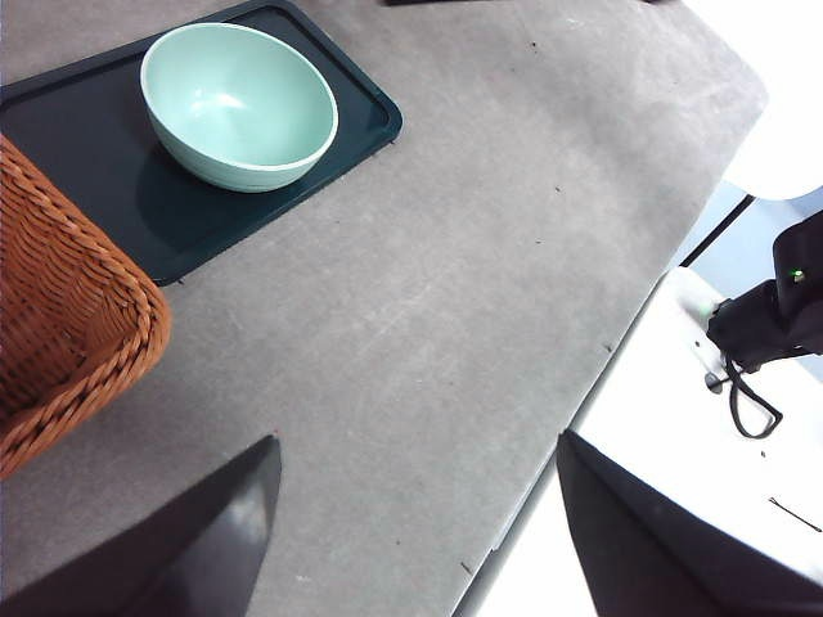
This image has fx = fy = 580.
Sliding the smooth dark plastic-looking tray at (x=75, y=116) over to the brown woven wicker basket at (x=84, y=315) would move it in the image in this vertical direction: down.
The sideways direction that takes the gripper away from the smooth dark plastic-looking tray at (x=75, y=116) is right.
To avoid the brown woven wicker basket at (x=84, y=315), the gripper should sidestep right.
